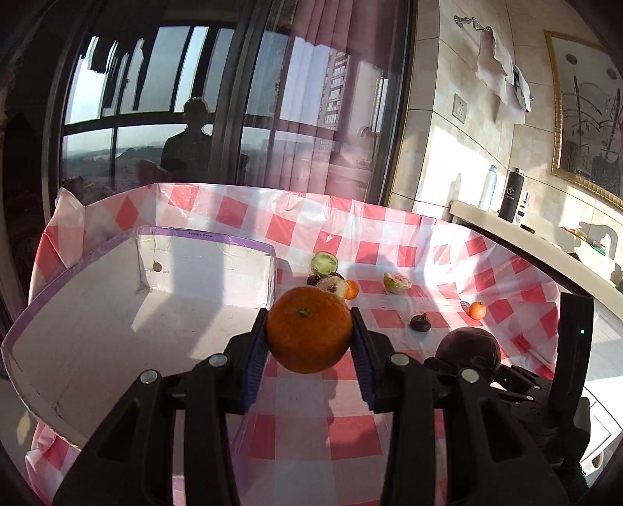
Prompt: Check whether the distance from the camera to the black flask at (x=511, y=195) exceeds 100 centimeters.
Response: no

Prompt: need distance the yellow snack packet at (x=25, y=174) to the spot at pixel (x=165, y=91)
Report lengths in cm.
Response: No yellow snack packet in view, so I can't say.

